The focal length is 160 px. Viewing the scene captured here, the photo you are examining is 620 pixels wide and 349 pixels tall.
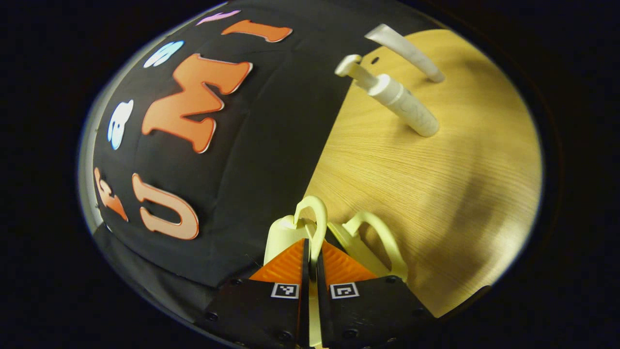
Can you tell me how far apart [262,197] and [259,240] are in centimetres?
25.3

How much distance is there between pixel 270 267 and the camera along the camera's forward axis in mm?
89

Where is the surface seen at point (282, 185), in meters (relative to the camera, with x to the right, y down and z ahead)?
(-0.106, 0.035, 0.609)

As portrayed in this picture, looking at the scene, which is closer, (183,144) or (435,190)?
(435,190)

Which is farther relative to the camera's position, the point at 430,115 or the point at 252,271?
the point at 252,271

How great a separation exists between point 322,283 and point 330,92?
0.681 metres

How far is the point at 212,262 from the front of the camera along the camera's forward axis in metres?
0.540

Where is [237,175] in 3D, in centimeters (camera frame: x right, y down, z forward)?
(-25.8, -1.2, 51.2)

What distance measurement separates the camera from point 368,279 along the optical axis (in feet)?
0.216

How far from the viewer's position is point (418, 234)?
0.511 feet

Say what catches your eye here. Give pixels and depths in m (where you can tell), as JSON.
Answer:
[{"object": "wooden table", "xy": [436, 194], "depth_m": 0.150}, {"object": "white tube", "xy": [407, 48]}, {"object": "pale yellow suitcase", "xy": [286, 235]}, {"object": "white pump bottle", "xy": [404, 106], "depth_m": 0.144}]

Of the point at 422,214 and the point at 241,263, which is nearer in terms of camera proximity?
the point at 422,214

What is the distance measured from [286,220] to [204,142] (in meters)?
0.438

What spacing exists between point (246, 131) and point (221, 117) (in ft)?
0.357

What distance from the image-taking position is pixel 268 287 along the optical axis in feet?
0.200

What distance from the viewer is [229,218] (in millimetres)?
547

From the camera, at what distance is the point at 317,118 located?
57.4 centimetres

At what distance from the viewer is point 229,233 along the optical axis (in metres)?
0.566
